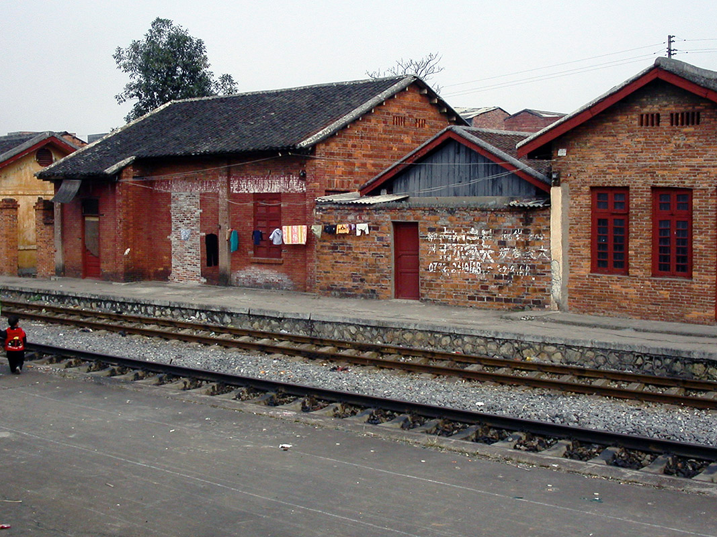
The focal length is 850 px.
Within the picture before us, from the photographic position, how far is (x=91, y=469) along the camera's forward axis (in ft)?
26.4

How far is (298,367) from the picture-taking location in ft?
45.2

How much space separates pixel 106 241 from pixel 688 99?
1778cm

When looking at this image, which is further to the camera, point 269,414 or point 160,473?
point 269,414

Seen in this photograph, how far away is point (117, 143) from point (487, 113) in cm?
3096

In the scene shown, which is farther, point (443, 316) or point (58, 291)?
point (58, 291)

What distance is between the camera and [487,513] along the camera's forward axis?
6852 millimetres

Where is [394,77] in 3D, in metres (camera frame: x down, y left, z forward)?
(-5.46, -1.04, 24.25)

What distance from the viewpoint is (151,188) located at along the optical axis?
2599 centimetres

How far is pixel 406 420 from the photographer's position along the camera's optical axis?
9.91 meters

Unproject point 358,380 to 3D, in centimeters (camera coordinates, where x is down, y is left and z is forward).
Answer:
(168, 0, 1270)

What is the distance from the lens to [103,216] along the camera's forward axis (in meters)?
26.4

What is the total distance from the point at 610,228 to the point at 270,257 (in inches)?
385

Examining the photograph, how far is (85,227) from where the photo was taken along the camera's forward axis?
2734 cm

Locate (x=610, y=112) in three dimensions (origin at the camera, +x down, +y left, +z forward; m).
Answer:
(-3.02, -4.86, 16.41)

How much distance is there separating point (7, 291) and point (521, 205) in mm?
15594

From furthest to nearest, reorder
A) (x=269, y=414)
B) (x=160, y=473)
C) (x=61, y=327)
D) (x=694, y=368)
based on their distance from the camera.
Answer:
1. (x=61, y=327)
2. (x=694, y=368)
3. (x=269, y=414)
4. (x=160, y=473)

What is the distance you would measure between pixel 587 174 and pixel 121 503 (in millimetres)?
12277

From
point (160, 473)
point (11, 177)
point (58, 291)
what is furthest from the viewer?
point (11, 177)

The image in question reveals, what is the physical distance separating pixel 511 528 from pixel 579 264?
11.2 meters

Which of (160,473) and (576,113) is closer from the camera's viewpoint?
(160,473)

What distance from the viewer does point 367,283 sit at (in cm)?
2036

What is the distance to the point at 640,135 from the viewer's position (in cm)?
1609
